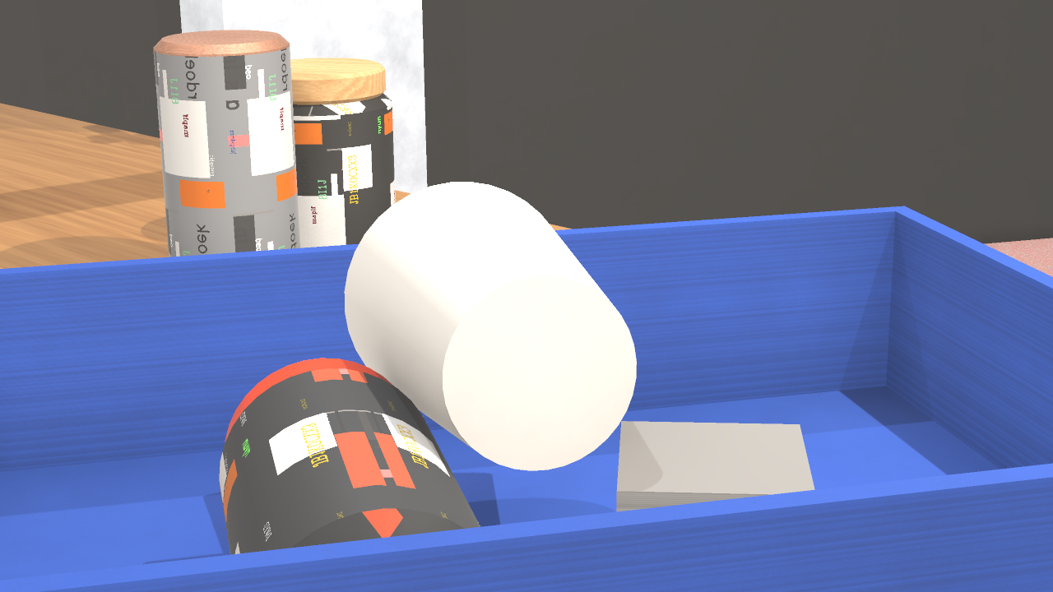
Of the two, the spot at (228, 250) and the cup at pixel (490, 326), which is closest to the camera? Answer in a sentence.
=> Between the spot at (228, 250) and the cup at pixel (490, 326), the one closer to the camera is the cup at pixel (490, 326).
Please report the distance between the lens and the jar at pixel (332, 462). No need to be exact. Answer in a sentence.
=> Measured from the camera, the jar at pixel (332, 462) is 16 in away.
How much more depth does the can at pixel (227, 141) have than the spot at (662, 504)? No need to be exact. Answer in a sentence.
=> The depth offset of the can at pixel (227, 141) relative to the spot at (662, 504) is 14 in.
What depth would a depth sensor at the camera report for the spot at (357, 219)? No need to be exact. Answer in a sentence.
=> The camera is separated from the spot at (357, 219) by 33 in.
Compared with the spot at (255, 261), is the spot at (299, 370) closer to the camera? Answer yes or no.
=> yes
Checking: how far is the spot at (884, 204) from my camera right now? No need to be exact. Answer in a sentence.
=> In camera coordinates, the spot at (884, 204) has a depth of 137 in.
